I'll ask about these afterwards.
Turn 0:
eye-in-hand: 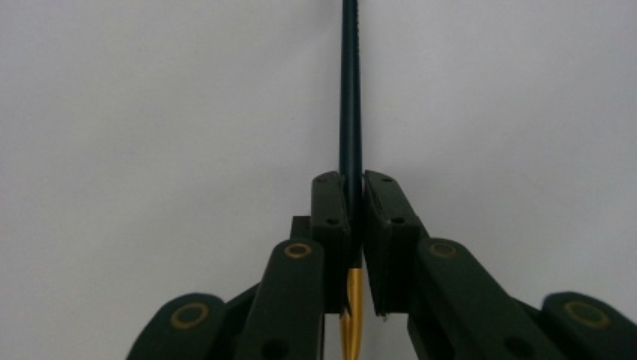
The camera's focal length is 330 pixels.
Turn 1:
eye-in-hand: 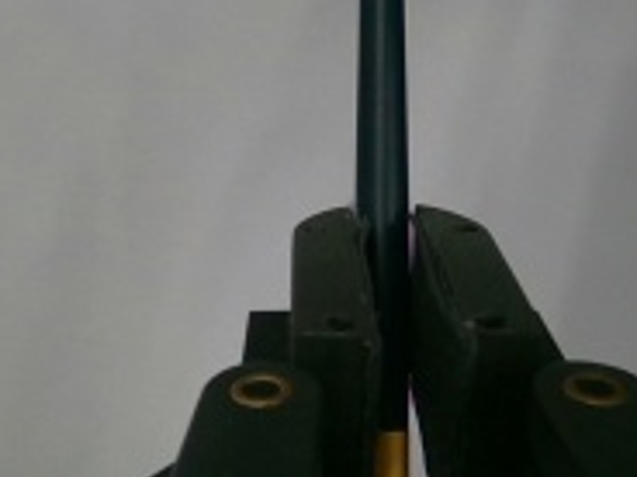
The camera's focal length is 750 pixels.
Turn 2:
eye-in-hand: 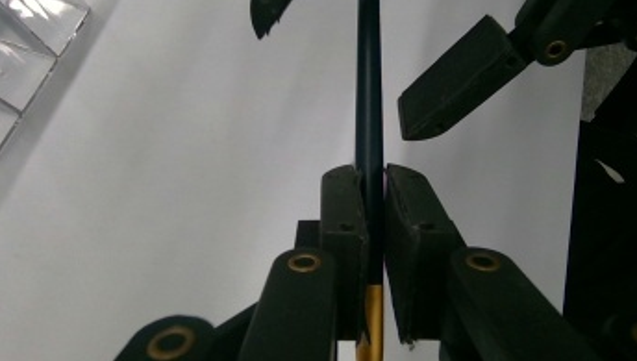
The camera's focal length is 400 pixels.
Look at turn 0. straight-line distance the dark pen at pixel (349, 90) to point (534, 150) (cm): 8
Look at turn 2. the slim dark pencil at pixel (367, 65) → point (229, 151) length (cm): 15
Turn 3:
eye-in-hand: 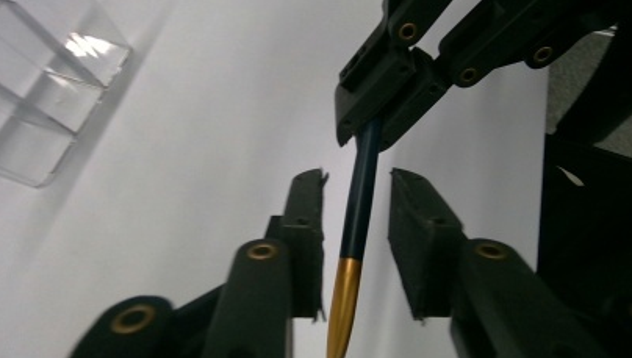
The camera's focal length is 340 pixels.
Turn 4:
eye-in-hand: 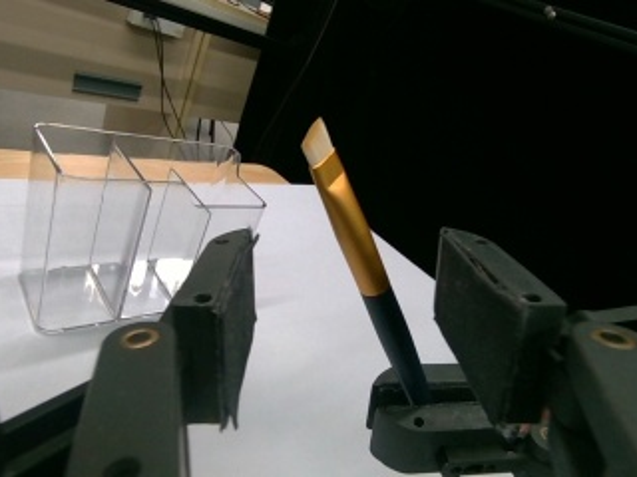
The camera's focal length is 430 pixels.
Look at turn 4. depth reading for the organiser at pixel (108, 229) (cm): 22
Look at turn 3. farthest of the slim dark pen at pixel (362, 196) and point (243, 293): slim dark pen at pixel (362, 196)
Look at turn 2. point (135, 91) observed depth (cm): 25
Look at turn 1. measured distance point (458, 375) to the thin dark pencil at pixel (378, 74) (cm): 4
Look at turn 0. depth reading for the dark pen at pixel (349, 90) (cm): 9
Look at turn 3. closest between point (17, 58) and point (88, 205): point (17, 58)
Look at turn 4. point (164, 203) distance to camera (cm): 23
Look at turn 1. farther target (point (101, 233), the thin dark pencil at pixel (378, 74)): point (101, 233)
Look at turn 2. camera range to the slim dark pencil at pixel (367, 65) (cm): 9
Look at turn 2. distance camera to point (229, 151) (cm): 23
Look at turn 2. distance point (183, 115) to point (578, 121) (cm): 24
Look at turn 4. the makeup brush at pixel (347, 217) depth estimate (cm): 9
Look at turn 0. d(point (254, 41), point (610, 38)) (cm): 14
